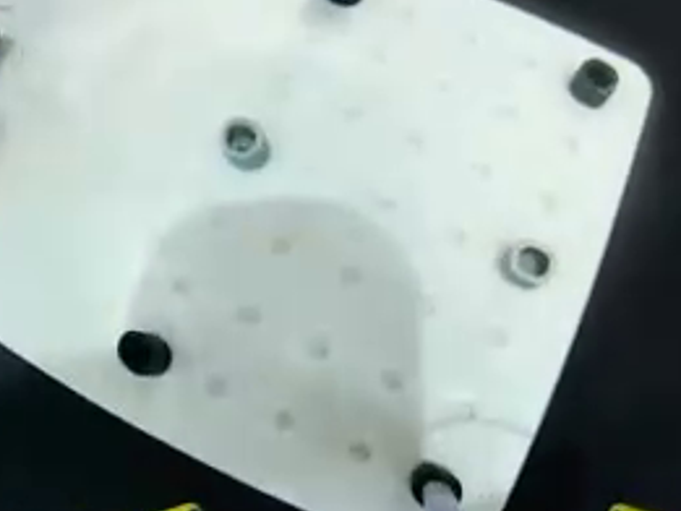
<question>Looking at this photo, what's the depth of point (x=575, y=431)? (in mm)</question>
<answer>133 millimetres.</answer>
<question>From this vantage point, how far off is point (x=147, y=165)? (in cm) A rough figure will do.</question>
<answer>15 centimetres.</answer>
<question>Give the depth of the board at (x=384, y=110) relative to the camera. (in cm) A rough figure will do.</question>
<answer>15 centimetres.</answer>
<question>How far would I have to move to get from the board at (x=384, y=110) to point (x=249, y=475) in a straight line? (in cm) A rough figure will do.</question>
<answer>10 centimetres.</answer>
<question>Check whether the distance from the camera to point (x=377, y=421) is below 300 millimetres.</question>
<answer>Yes.</answer>
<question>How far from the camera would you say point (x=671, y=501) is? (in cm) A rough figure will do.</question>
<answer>13 centimetres.</answer>
